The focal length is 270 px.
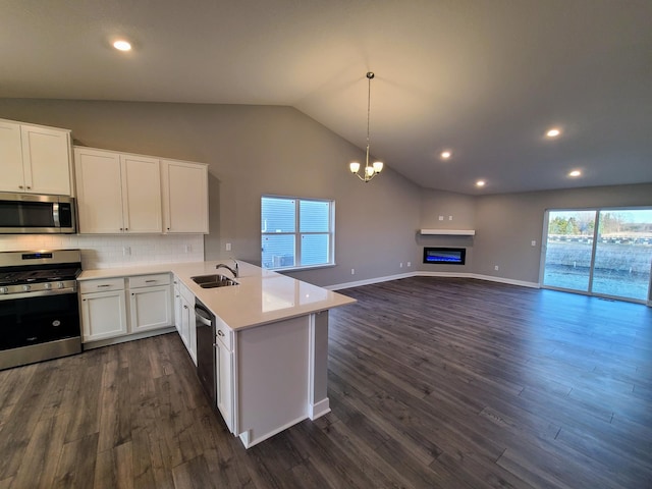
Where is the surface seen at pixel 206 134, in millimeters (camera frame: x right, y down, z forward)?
(-1813, -1659, 4035)

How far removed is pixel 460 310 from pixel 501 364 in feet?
6.56

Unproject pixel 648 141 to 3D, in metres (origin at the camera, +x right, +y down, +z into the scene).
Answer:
(4.82, -1.55, 3.98)

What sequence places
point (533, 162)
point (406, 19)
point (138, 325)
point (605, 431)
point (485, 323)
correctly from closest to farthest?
point (605, 431) → point (406, 19) → point (138, 325) → point (485, 323) → point (533, 162)

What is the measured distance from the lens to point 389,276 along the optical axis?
289 inches

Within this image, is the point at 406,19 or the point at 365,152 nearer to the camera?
the point at 406,19

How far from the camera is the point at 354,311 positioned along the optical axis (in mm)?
4625

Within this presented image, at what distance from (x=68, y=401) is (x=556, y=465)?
365cm

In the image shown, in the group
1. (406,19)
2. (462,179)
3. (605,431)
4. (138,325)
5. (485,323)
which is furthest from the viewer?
(462,179)

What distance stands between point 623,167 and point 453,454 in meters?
6.23

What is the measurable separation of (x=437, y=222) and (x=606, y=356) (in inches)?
206

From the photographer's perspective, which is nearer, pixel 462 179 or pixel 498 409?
pixel 498 409

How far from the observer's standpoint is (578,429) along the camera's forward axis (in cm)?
203

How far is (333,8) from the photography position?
2354 mm

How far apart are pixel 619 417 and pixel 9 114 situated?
6497mm

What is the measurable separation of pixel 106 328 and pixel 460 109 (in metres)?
5.56

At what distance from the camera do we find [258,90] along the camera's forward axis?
380 cm

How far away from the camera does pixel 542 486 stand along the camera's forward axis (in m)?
1.57

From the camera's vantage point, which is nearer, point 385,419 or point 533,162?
point 385,419

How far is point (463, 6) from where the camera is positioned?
7.93 ft

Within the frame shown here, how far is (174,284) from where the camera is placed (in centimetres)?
337

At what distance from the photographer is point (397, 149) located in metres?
5.84

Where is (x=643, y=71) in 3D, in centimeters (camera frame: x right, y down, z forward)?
(337, -184, 283)
